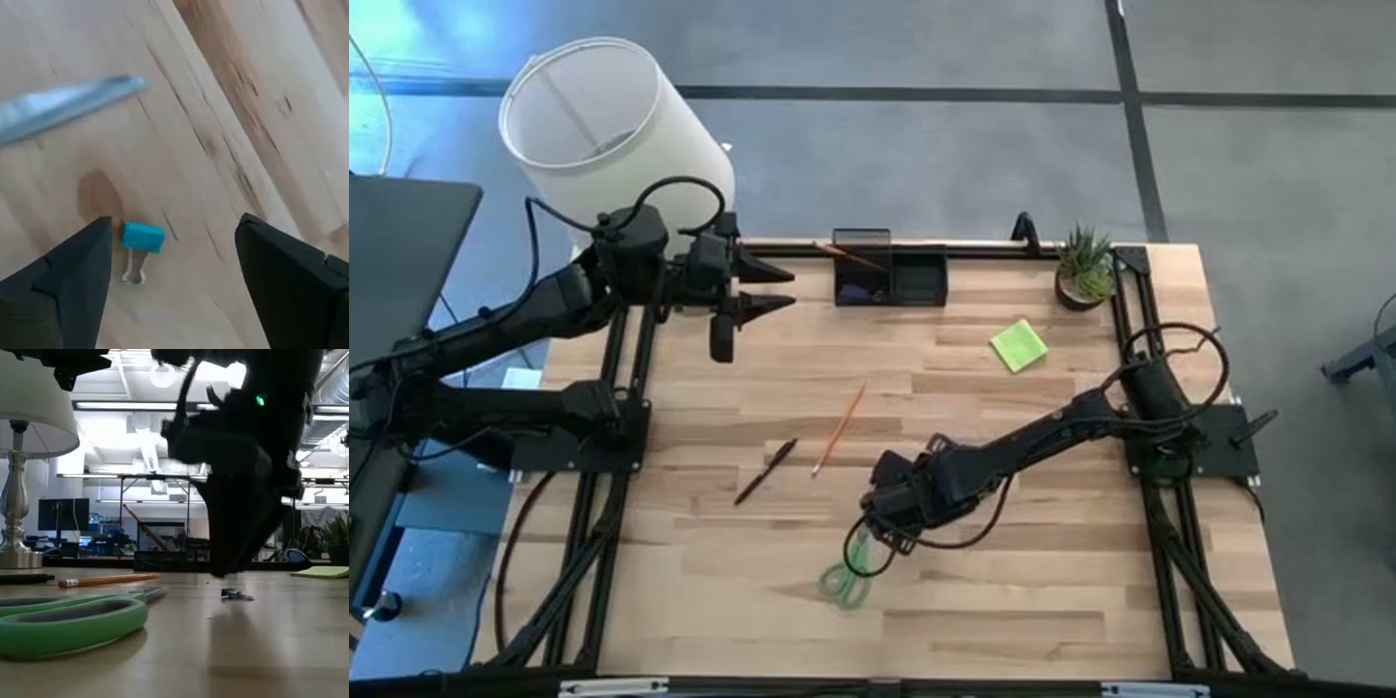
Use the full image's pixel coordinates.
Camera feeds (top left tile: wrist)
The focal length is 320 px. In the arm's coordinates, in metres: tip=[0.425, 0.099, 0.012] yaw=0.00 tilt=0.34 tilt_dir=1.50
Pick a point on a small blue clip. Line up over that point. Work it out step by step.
Small blue clip: pixel (143, 237)
Spot straight below the gripper: (175, 220)
Offset right in the picture ≈ -0.013 m
Offset up in the picture ≈ -0.006 m
Picture right, in the arm's axes = (cos(yaw), sin(yaw)) = (cos(0.00), sin(0.00)) = (1.000, 0.000)
Picture up, in the arm's axes = (-sin(yaw), cos(yaw)) = (0.000, 1.000)
Move = offset right × picture right + offset up × picture up = -0.013 × (1.000, 0.000) + (-0.006) × (0.000, 1.000) = (-0.013, -0.006) m
Goal = tip + move = (0.425, 0.099) + (-0.013, -0.006) = (0.412, 0.093) m
Length of the move = √((-0.013)² + (-0.006)²) = 0.014 m
Lined up already (within 0.02 m)? 0.014 < 0.02, so yes
